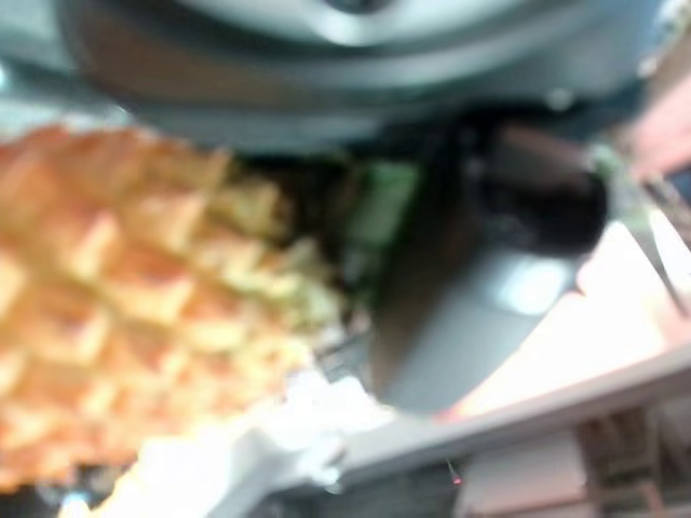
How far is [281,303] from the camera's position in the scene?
75 millimetres

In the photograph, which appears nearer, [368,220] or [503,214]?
[503,214]

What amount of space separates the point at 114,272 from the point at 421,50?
2.57 inches

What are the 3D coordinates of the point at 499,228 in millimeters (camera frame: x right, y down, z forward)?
(19, -6, 44)

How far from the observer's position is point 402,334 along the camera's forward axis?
0.221ft

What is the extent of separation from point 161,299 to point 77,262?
0.02 meters

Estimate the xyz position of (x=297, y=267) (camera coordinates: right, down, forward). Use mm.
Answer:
(-15, -1, 75)

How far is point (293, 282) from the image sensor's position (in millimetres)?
75

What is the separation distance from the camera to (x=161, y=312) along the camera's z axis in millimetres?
66

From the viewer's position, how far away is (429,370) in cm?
7.0

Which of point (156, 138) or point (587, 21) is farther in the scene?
point (156, 138)

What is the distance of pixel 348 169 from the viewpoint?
6.9cm

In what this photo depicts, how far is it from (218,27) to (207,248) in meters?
0.04

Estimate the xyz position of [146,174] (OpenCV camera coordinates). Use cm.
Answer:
(-4.2, -1.9, 6.4)

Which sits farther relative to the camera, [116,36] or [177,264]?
[177,264]

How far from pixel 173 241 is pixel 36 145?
3.2cm

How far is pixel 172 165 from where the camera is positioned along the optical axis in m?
0.07

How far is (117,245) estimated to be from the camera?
0.06 meters

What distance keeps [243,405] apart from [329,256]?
39 millimetres

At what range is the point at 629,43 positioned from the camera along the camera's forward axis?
0.128 feet
